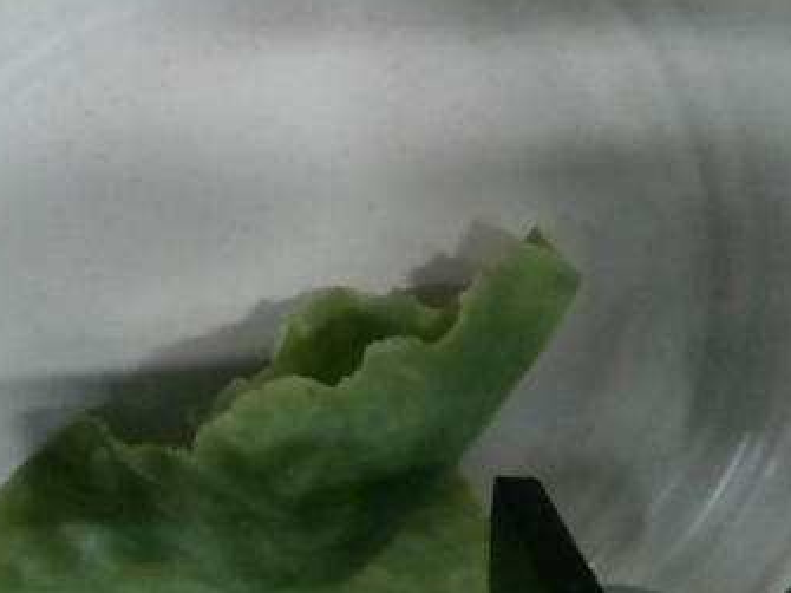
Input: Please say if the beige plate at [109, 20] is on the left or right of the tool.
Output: Left.
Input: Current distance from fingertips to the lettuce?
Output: Approximately 0.7 inches.
